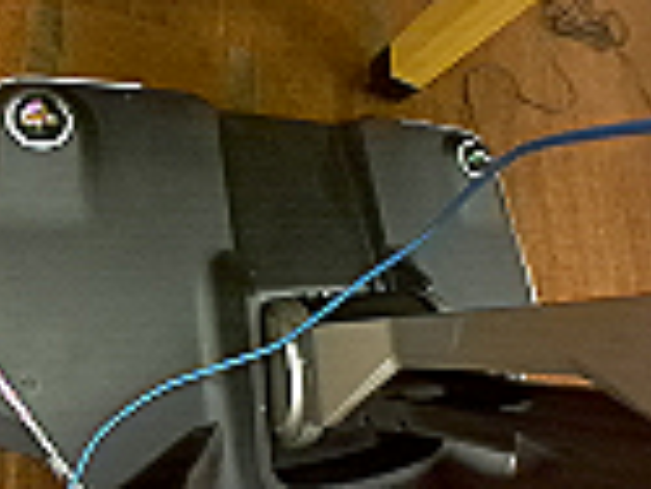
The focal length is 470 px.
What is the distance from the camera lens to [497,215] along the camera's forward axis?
68.3 cm

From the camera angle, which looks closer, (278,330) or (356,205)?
(278,330)

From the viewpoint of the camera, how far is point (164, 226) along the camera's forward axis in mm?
440

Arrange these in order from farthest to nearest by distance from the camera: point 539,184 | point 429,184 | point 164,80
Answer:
1. point 539,184
2. point 164,80
3. point 429,184

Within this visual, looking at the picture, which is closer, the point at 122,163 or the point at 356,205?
the point at 122,163

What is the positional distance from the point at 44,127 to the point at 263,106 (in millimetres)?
494

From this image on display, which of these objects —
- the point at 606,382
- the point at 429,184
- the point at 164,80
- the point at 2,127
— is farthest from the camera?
the point at 164,80

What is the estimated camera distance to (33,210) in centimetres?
39.3

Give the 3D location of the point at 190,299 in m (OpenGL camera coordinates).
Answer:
(-0.125, -0.050, -0.426)

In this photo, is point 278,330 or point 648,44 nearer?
point 278,330

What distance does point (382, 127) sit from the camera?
625 millimetres

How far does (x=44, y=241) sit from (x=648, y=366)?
0.418m

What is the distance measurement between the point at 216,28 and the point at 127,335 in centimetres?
64.6

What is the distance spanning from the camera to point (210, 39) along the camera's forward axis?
32.69 inches

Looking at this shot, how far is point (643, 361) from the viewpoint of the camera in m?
0.187

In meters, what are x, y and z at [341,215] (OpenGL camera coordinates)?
(0.018, 0.035, -0.587)

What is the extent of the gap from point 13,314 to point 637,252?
4.841 feet

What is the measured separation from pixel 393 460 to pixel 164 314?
264mm

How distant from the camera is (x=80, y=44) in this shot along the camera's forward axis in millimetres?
711

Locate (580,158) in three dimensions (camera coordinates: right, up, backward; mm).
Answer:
(674, 229, -1307)

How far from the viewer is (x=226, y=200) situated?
479 millimetres

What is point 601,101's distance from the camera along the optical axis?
1.415 m

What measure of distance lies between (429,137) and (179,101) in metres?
0.343
